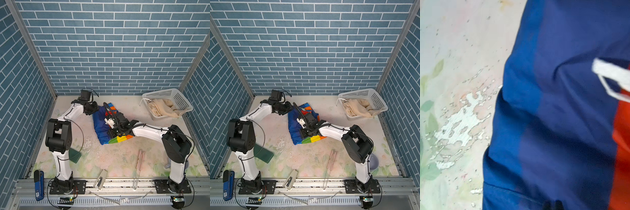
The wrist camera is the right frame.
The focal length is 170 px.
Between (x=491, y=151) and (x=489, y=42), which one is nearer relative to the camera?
(x=491, y=151)

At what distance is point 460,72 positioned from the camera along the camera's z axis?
25.9 centimetres

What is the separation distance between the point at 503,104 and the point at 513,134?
3.5 cm

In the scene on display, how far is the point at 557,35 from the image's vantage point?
0.12 m

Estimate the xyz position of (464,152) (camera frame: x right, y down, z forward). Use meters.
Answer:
(-0.075, 0.057, 0.231)

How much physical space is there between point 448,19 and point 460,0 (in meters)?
0.03

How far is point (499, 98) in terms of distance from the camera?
184 millimetres

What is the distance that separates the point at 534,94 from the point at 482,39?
0.14 metres

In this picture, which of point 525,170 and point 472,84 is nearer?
point 525,170

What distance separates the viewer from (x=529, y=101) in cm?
15.4

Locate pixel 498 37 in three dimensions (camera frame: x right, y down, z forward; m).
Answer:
(-0.032, -0.083, 0.238)

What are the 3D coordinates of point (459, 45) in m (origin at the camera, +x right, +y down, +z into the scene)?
(-0.093, -0.081, 0.270)

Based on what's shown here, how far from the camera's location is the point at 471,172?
0.724 feet

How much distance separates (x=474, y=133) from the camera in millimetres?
229

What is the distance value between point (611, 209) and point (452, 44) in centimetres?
27.9

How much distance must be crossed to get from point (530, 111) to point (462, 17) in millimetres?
202

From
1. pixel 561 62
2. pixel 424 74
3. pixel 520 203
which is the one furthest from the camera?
pixel 424 74

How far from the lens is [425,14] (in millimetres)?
320

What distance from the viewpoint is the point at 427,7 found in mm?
323

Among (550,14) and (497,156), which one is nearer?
(550,14)

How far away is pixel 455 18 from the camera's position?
284 mm

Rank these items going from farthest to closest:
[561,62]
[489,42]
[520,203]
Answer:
[489,42], [520,203], [561,62]

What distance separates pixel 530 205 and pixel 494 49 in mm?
180
